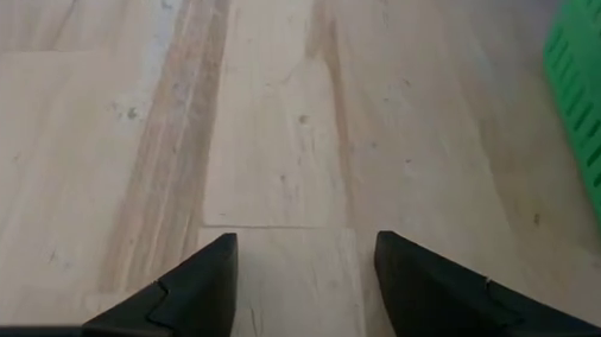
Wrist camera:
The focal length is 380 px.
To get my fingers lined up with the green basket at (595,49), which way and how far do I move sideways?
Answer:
right: 4.0 inches
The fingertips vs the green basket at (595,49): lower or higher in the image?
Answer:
lower
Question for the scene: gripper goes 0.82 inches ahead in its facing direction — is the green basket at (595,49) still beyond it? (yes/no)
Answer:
yes
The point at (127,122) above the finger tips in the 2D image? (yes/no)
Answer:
yes
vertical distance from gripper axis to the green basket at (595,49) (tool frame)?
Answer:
up: 2.1 inches
